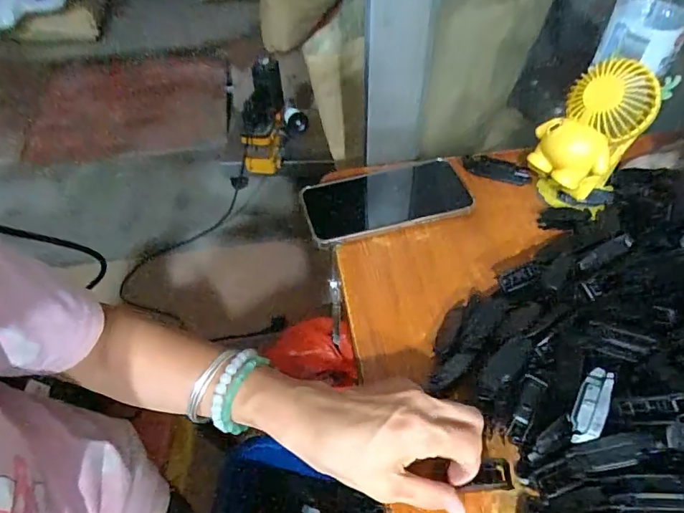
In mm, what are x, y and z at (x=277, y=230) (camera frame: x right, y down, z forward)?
(-190, -76, 1335)

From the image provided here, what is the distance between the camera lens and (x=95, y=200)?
1.569 metres

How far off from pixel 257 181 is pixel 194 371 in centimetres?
109.3

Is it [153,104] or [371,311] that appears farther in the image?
[153,104]

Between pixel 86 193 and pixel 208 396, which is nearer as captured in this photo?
pixel 208 396

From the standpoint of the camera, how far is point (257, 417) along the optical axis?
303mm

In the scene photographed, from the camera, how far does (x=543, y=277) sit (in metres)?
0.385

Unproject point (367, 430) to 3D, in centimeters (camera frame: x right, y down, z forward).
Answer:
(1.5, 10.3, 27.0)

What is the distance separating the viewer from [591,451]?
277mm

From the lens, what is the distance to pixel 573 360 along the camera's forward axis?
320mm

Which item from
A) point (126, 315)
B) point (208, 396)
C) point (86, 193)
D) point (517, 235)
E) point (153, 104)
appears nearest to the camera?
point (208, 396)

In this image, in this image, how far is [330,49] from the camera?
67.8 cm

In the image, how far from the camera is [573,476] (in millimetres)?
278

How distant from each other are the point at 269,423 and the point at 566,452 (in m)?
0.187

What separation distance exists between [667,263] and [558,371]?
128 mm

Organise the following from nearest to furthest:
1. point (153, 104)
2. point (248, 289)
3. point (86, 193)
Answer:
point (248, 289) < point (86, 193) < point (153, 104)

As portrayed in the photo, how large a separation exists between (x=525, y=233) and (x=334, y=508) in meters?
0.457

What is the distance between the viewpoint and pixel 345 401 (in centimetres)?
29.2

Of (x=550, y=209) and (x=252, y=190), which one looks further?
(x=252, y=190)

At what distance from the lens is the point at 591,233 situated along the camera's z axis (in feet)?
1.393

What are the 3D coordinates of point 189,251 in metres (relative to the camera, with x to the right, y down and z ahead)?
(-0.433, -0.015, 1.297)

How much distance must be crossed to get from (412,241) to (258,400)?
0.720ft

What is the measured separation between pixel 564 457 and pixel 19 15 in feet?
7.448
